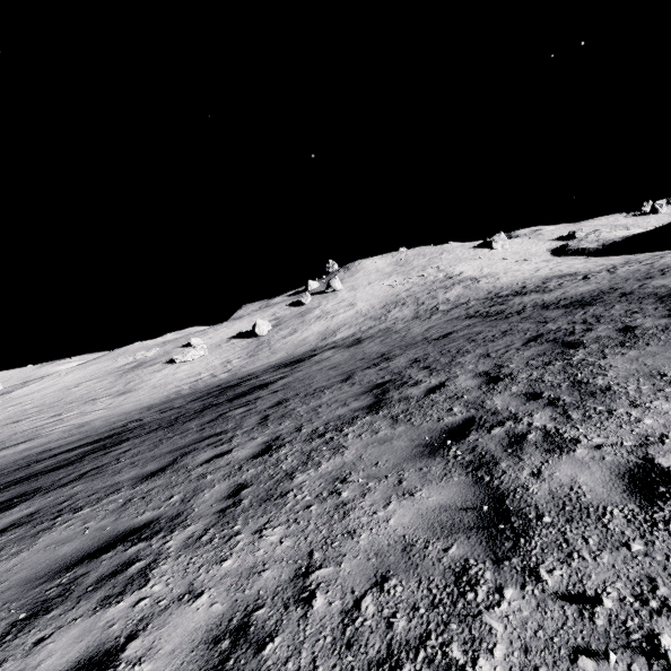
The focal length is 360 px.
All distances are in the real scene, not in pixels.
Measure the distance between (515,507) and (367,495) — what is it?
4.42 feet

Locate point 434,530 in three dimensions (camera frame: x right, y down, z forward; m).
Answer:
(0.76, 1.50, 2.80)

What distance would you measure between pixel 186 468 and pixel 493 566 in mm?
5280

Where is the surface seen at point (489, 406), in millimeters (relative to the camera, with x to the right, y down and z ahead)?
(2157, 987, 5054)

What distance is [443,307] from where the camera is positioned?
31.6m

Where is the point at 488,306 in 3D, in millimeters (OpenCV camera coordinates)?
(9487, -1783, 22348)

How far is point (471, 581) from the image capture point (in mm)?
2243

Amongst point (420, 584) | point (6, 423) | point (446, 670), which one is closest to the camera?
point (446, 670)

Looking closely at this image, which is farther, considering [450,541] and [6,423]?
[6,423]

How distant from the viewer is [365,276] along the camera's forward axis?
70472mm

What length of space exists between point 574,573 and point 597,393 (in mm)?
3049

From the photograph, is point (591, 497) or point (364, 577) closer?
point (364, 577)

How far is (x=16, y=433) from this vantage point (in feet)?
91.6

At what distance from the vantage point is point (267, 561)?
2.96m

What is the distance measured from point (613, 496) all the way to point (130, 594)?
385 centimetres

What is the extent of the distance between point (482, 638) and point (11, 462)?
63.2 ft

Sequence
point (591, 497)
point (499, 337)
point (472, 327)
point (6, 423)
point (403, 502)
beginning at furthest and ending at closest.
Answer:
point (6, 423) → point (472, 327) → point (499, 337) → point (403, 502) → point (591, 497)

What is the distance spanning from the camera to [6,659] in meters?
2.63

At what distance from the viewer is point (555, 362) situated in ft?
20.8

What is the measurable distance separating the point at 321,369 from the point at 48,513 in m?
10.6

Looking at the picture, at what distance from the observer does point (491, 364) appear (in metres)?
7.49

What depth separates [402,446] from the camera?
4478mm

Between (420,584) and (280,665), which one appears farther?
(420,584)
